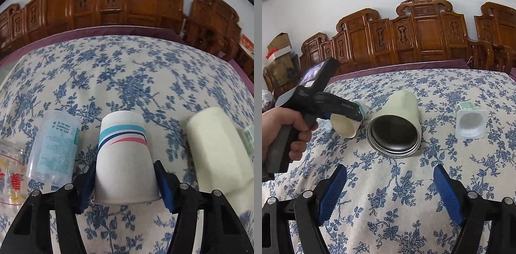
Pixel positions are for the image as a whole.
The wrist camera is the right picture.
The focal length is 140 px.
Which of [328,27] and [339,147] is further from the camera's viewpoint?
[328,27]

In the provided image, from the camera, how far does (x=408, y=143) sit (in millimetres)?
252

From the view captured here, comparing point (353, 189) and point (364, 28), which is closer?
point (353, 189)

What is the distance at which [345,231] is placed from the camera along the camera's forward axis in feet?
0.509

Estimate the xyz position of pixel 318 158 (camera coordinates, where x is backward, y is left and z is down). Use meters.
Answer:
(-0.294, 0.169, 0.074)

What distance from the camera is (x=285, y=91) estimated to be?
1465mm

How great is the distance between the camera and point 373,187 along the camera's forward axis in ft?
0.694

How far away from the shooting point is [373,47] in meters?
1.224

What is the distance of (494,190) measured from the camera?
0.489 feet

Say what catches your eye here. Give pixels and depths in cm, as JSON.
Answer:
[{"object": "small white plastic cup", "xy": [470, 123], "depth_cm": 23.0}, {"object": "cream steel-lined tumbler", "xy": [398, 128], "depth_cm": 24.8}]

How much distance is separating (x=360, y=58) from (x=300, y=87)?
1351 mm

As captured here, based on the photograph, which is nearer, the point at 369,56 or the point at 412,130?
the point at 412,130

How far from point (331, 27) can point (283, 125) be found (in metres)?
1.707

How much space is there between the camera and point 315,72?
0.667 feet

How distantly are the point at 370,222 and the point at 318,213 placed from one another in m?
0.137

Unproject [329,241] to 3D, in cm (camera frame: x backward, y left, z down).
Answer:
(-14.3, 9.3, 17.5)

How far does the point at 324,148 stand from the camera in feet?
1.047

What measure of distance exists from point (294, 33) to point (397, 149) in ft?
7.659
